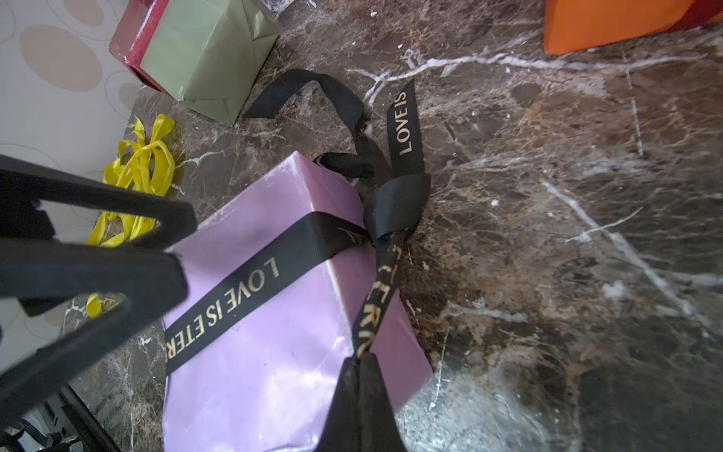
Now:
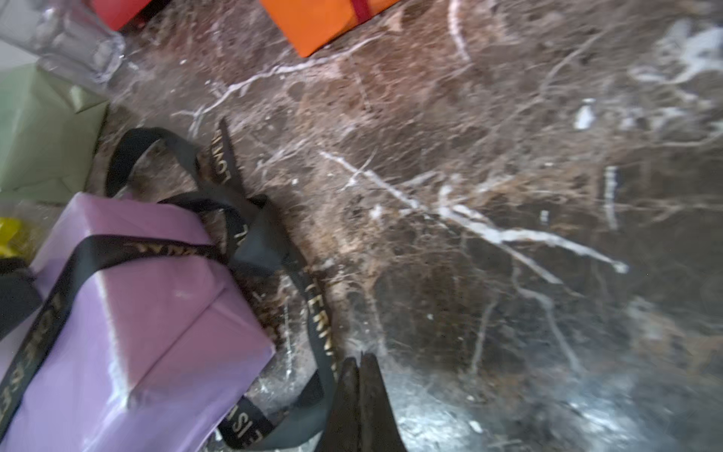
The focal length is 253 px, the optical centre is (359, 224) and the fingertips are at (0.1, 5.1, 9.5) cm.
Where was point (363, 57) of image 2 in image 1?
[653, 80]
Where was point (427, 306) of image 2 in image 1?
[667, 443]
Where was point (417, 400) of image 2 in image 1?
out of view
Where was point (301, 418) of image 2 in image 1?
out of view
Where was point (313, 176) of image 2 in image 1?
[523, 206]
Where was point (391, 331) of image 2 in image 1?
[595, 440]
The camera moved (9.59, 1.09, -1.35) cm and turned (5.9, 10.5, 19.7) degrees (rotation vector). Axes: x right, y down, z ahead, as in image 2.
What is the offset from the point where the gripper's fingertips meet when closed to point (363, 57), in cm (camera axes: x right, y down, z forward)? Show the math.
Match in image 1: (653, 80)
Lens distortion: small
Without the rotation = (653, 80) rotated by (-5.9, -10.5, -19.7) degrees = (505, 66)
Disparity in x = 505 − 363 = 142 px
Pixels from centre = 505 − 359 = 146 px
Depth = (focal length × move right − pixels from centre × move ahead) / disparity = (253 × 9.59 − 146 × (-1.35)) / 142 = (2426.27 − (-197.1)) / 142 = 2623.37 / 142 = 18.5 cm
Right of the camera ≈ 0.3 cm
Down from the camera ≈ -11.4 cm
Offset = (right, down, depth) − fingertips = (0.3, -11.4, 18.5) − (0.1, 5.1, 9.5) = (0.2, -16.5, 9.0) cm
Between the fingers? no
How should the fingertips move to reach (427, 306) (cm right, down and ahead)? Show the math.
Match in image 1: (667, 443)
Lens distortion: small
Without the rotation = (667, 443) rotated by (-5.9, -10.5, -19.7) degrees = (635, 343)
Disparity in x = 635 − 427 = 208 px
Pixels from centre = 635 − 359 = 276 px
Depth = (focal length × move right − pixels from centre × move ahead) / disparity = (253 × 9.59 − 276 × (-1.35)) / 208 = (2426.27 − (-372.6)) / 208 = 2798.87 / 208 = 13.5 cm
Right of the camera ≈ 3.6 cm
Down from the camera ≈ 4.1 cm
Offset = (right, down, depth) − fingertips = (3.6, 4.1, 13.5) − (0.1, 5.1, 9.5) = (3.5, -1.0, 4.0) cm
Between the fingers? no
